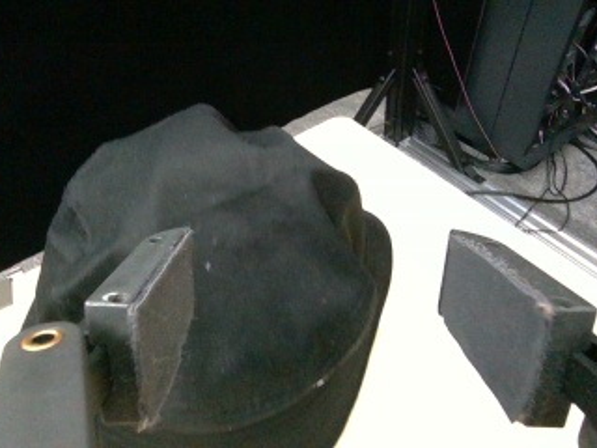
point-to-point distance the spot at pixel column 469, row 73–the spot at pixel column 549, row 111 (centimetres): 27.5
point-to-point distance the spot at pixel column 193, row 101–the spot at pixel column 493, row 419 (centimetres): 107.2
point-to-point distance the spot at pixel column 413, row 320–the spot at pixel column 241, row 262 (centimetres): 26.1
